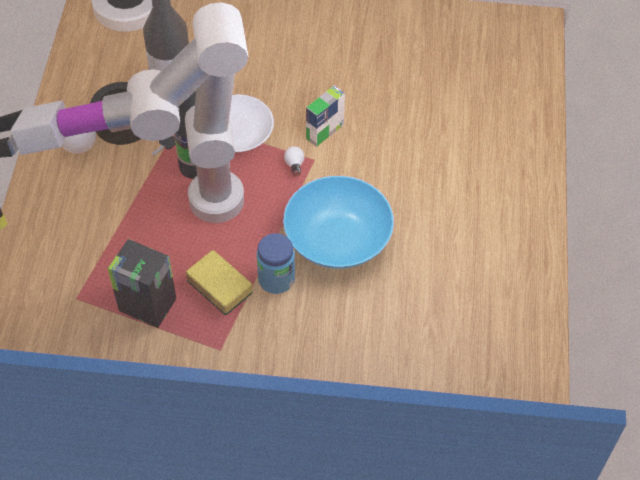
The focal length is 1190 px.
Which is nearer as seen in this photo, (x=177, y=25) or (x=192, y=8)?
(x=177, y=25)

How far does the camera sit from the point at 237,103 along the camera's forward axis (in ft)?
7.106

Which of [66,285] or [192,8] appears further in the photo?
[192,8]

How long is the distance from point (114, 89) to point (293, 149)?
0.347 m

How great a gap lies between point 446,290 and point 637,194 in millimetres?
1357

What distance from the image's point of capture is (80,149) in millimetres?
2083

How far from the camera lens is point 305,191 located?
2.023 meters

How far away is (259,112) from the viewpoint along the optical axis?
215.7 centimetres

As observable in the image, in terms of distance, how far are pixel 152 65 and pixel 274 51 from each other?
285 millimetres

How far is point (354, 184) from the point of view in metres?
2.033

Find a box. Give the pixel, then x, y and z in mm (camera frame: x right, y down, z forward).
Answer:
(142, 283), at (-271, 66, 1815)

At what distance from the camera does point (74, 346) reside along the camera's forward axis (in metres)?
1.903

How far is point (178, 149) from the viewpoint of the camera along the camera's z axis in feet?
6.678

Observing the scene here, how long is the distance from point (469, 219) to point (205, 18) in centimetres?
61.0

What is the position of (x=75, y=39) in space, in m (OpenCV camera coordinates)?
(-0.467, -0.383, 2.270)

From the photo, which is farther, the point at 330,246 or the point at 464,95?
the point at 464,95

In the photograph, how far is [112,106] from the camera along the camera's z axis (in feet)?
5.788

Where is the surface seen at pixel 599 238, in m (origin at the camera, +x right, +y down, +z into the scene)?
(0.723, -0.004, 3.072)
